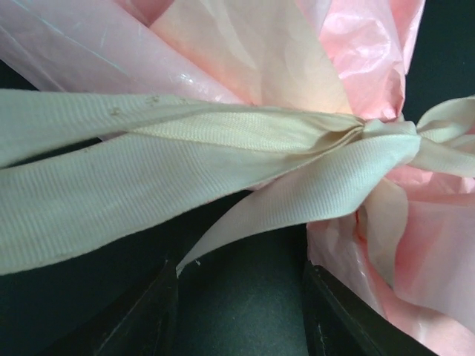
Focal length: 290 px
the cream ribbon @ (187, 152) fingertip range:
1.9 in
